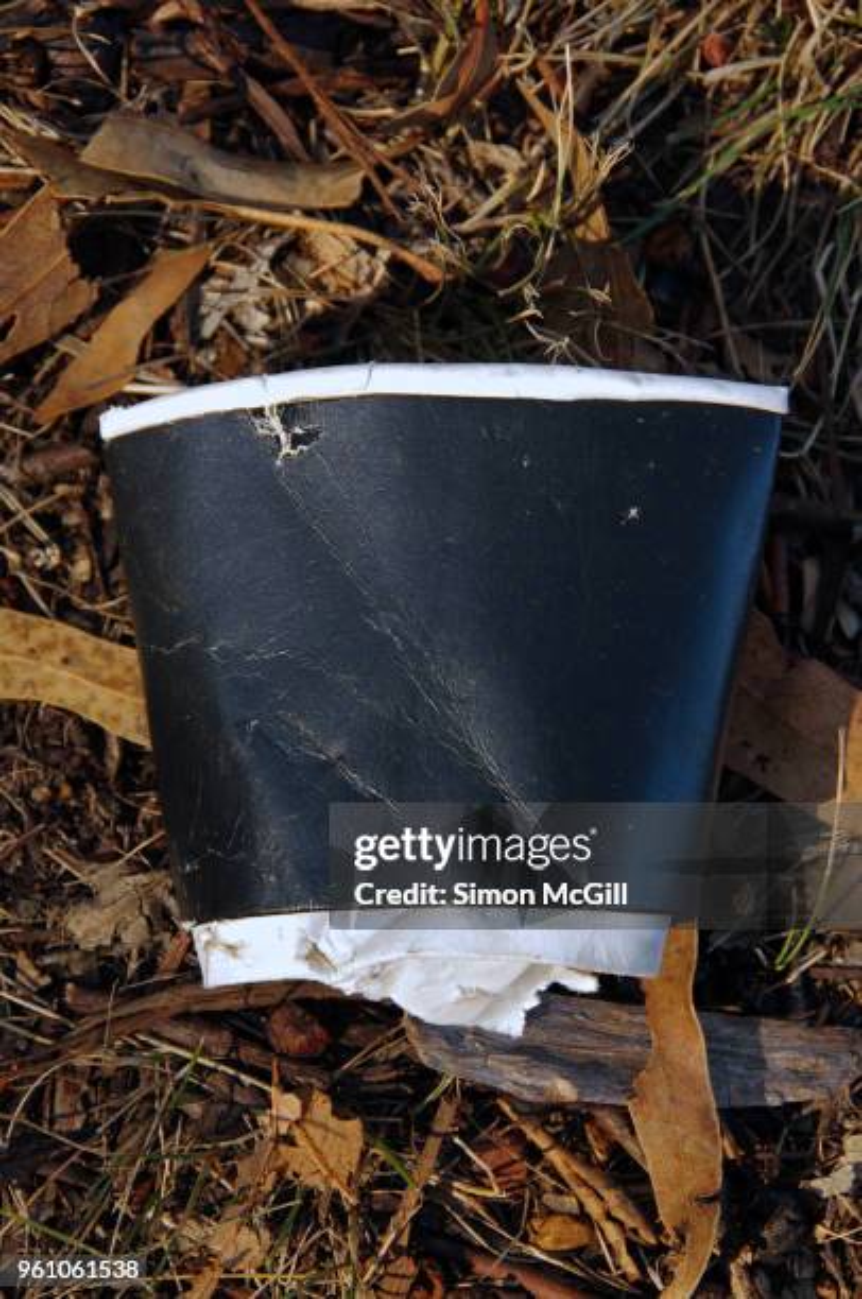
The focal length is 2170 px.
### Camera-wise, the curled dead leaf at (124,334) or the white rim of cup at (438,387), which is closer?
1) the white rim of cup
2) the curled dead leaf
1

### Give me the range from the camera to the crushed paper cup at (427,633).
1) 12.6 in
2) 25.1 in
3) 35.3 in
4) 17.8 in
1

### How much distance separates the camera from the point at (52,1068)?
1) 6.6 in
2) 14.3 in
2

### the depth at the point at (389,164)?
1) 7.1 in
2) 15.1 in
2

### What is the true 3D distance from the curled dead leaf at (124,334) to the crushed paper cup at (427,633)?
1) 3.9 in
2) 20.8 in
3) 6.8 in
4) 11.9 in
1

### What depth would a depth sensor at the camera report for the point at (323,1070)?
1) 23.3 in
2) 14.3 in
2

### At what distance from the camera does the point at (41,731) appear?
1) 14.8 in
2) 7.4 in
1

